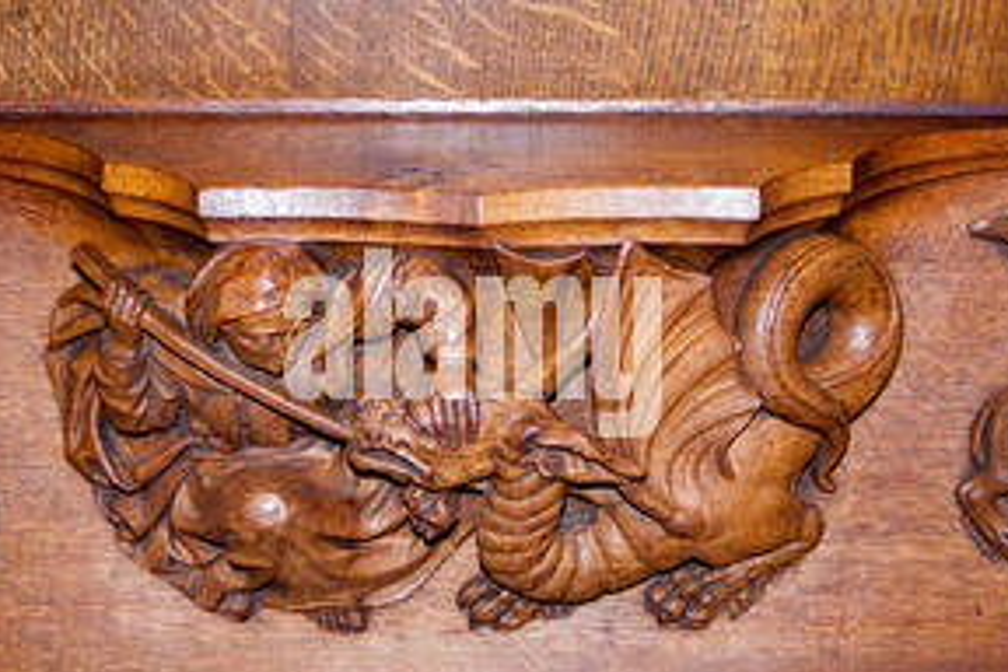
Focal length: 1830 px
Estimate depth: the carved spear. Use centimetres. 70.3
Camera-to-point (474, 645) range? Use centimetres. 74.7
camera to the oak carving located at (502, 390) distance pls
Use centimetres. 69.8
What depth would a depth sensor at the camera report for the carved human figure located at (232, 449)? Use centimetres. 72.5
